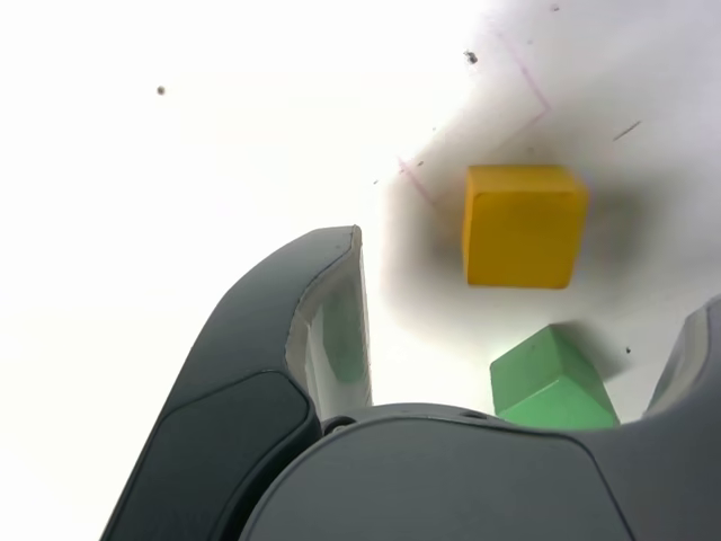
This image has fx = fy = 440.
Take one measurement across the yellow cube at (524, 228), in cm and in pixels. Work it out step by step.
Actual size ≈ 5.3 cm
Edges: (521, 288), (528, 165)
Apparent size = √((528 - 521)² + (288 - 165)²) = 123 px
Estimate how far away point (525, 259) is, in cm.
16.8
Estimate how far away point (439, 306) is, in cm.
23.1
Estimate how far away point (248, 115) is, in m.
0.20
